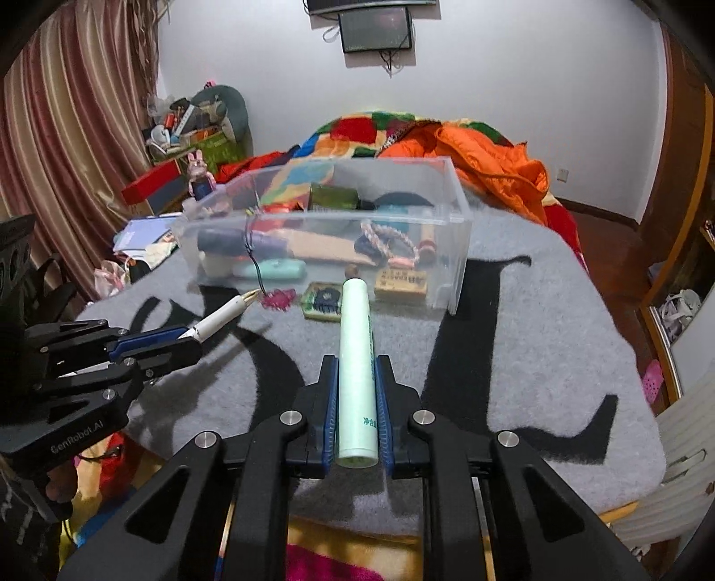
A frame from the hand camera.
Tell me how far into the scene the spot at pixel (x=282, y=78) sits, measured from the camera. 1331 mm
Can you tell how far the spot at pixel (x=463, y=212) is from the camera? 151 mm
Can you tell how far the spot at pixel (x=196, y=464) is from the camera? 54 mm
Which lies at a shorter distance from the camera: the spot at pixel (x=373, y=520) or the spot at pixel (x=504, y=433)? The spot at pixel (x=504, y=433)
